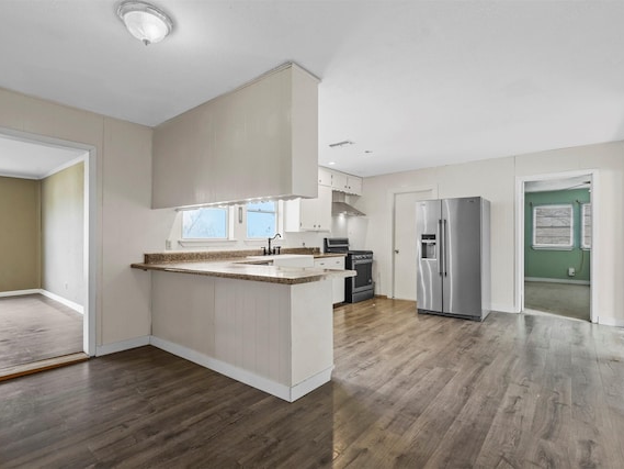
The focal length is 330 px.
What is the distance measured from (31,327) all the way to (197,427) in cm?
372

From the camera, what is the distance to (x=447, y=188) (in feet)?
19.2

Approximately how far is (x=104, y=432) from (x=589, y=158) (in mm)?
6223

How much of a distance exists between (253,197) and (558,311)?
5435mm

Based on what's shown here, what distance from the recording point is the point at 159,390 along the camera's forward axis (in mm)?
2559

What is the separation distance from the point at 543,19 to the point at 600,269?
13.4 feet

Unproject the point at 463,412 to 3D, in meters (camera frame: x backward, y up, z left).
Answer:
(-2.28, -1.20, -1.02)

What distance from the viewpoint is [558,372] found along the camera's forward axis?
2.97 meters

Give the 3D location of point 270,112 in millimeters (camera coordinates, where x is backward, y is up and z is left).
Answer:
(-2577, 943, 325)

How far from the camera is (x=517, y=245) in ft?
17.1

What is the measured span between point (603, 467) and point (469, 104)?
2861 mm

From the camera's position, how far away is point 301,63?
2.41 metres

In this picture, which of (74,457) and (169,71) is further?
(169,71)

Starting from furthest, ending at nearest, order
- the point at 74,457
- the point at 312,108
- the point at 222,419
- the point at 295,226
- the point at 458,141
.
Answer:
the point at 295,226
the point at 458,141
the point at 312,108
the point at 222,419
the point at 74,457

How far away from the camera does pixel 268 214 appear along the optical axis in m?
5.33

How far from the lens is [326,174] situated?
232 inches

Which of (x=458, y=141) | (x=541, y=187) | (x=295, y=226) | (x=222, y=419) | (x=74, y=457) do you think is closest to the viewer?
(x=74, y=457)

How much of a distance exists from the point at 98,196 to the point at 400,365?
341 centimetres

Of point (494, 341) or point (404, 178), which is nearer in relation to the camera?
point (494, 341)

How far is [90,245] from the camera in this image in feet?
10.9

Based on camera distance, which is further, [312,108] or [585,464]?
[312,108]

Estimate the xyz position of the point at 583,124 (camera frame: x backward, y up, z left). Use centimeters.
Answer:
(-386, 125, -309)

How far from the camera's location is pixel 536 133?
4.16 meters
